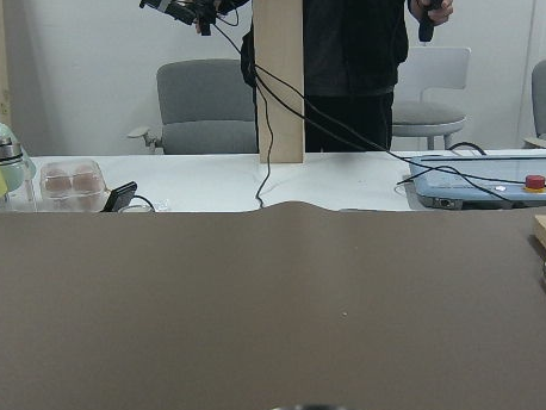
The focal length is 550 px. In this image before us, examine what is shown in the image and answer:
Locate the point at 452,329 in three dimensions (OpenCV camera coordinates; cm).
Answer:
(11.8, 8.2, 36.2)

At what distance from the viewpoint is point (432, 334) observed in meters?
0.359

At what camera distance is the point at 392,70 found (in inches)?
58.49

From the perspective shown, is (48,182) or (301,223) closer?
(301,223)

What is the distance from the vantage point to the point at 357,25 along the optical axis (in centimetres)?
141.0

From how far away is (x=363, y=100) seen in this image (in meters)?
1.470

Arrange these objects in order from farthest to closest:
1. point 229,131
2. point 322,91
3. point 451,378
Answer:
point 229,131
point 322,91
point 451,378

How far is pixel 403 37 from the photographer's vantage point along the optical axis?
1.500 metres

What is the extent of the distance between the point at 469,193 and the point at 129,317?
63.3 cm

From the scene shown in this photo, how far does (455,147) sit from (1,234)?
3.127ft

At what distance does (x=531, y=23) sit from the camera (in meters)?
2.279

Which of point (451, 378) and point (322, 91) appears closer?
point (451, 378)

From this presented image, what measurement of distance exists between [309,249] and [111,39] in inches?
85.58

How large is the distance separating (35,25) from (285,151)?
67.51 inches

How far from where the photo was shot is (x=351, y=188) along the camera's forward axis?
3.297 ft

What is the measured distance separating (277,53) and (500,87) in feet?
5.168

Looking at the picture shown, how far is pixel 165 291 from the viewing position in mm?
428

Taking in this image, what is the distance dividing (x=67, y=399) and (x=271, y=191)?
72.0 cm

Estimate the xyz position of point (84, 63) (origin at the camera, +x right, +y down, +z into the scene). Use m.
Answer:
(-0.819, -0.611, 2.433)

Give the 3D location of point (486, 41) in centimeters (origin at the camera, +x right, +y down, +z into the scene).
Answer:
(87.7, -67.1, 230.7)

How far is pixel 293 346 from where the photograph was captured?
35.1 cm

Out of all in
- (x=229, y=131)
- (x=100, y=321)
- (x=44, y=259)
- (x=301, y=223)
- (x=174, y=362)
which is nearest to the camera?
(x=174, y=362)

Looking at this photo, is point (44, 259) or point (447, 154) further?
point (447, 154)
